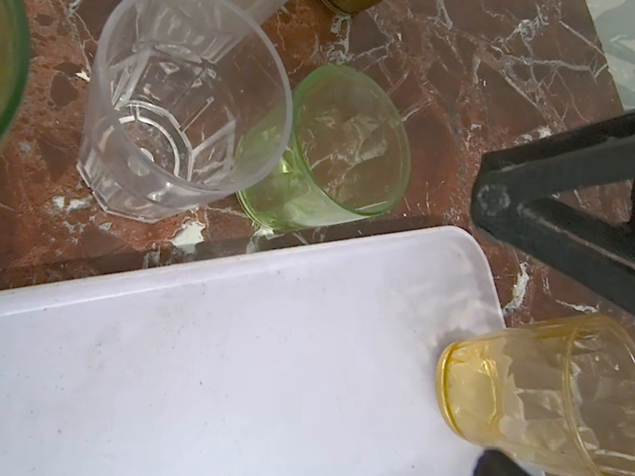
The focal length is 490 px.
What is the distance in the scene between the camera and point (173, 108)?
0.848 ft

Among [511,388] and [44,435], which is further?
[511,388]

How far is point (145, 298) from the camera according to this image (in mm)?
243

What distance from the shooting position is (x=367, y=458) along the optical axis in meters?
0.310

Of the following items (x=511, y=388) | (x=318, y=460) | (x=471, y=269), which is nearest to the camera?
(x=318, y=460)

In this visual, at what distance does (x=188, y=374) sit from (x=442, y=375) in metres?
0.180

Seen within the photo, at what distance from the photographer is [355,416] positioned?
1.019 feet

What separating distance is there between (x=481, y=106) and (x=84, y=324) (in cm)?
37.7

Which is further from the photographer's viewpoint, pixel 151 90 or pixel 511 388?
pixel 511 388

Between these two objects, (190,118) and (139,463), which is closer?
(139,463)

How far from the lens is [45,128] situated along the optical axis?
8.95 inches

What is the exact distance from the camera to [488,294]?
0.396 metres

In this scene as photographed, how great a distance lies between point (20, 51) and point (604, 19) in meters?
0.746

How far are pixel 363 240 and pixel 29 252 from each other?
0.197m

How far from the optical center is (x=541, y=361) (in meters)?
0.296

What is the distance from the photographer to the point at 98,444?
0.219 meters

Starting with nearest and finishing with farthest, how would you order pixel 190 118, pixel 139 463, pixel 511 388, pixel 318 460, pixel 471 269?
pixel 139 463
pixel 190 118
pixel 318 460
pixel 511 388
pixel 471 269

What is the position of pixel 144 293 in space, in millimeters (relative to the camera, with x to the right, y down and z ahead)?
(-89, 26, 242)

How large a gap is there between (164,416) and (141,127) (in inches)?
5.60

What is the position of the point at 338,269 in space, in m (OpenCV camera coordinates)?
(0.010, 0.018, 0.324)

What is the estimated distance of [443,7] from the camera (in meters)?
0.460

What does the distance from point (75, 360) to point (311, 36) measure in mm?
258

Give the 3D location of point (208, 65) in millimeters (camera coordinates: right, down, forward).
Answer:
(-54, -78, 229)
